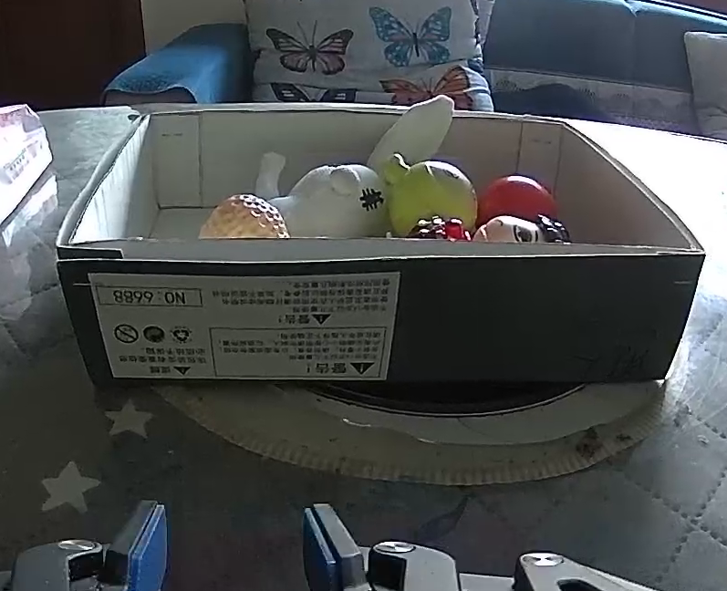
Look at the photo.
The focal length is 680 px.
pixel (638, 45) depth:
181.1 cm
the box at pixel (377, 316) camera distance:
26.5 cm
